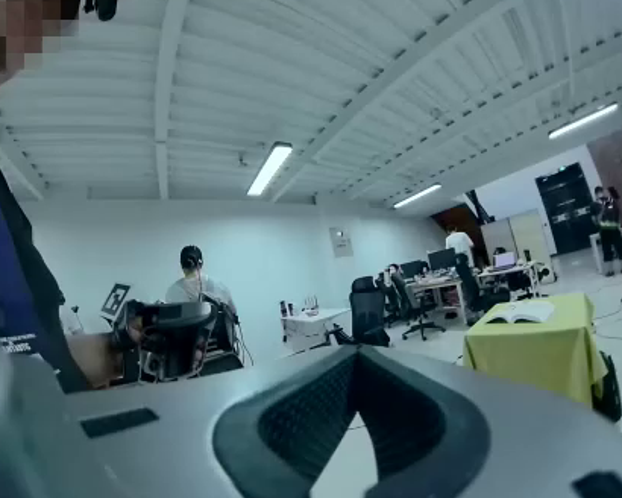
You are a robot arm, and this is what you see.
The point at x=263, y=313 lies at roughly 3540mm from the camera.
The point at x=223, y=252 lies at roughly 3482mm from the camera.
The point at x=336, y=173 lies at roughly 3830mm from the camera.
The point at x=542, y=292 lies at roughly 2817mm from the camera.
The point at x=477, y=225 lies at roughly 5700mm from the camera.
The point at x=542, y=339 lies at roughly 656mm from the camera.
